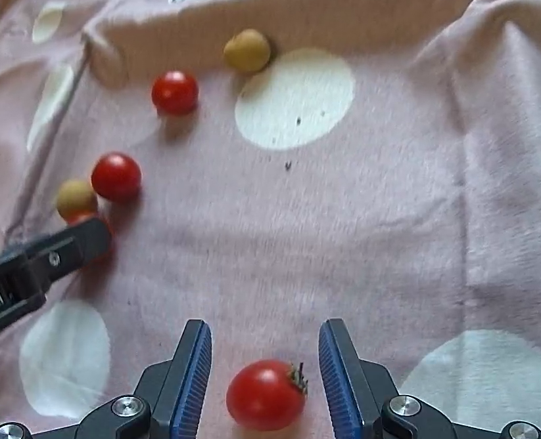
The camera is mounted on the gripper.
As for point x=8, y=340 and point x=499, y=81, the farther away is point x=8, y=340.
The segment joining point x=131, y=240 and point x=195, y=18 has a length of 0.15 metres.
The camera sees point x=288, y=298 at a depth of 0.17 metres.
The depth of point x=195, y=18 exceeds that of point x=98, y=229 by 0.06 metres.
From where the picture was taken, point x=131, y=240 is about 0.21 metres away.
